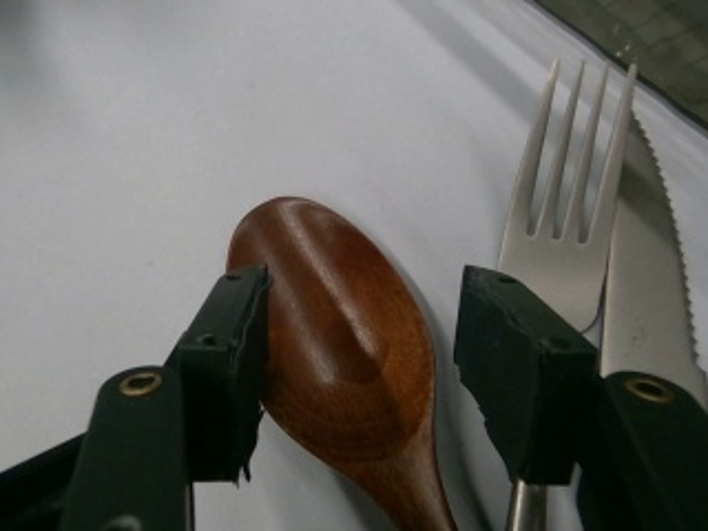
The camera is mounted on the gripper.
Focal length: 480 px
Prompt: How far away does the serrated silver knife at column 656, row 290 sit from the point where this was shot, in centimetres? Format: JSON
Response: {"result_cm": 11.1}

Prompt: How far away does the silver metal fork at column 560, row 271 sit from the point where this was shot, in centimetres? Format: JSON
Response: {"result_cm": 11.6}

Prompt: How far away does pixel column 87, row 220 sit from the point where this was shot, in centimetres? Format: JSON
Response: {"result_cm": 14.6}

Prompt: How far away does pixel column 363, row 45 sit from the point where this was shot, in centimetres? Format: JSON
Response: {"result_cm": 16.0}

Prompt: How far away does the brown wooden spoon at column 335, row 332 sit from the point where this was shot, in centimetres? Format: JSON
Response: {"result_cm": 10.0}

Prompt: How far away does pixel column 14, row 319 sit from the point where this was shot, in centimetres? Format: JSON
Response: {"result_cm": 13.5}

